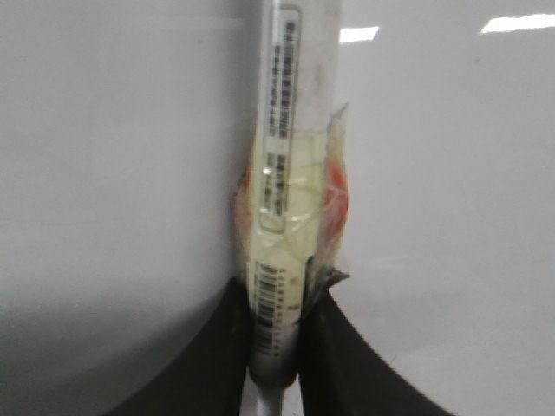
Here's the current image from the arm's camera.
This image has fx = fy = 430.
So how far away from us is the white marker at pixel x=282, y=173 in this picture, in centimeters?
8.4 cm
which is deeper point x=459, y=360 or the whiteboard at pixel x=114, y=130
Point x=459, y=360
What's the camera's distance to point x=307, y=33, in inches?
2.9 in
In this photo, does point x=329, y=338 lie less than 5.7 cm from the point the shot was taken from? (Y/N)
N
